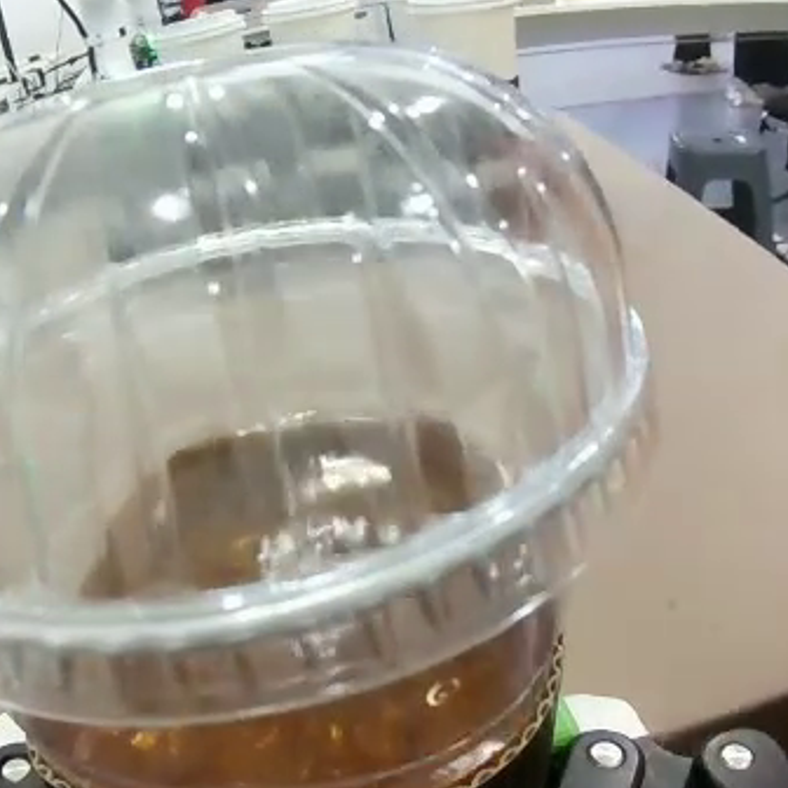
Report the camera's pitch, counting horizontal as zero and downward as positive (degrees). 33
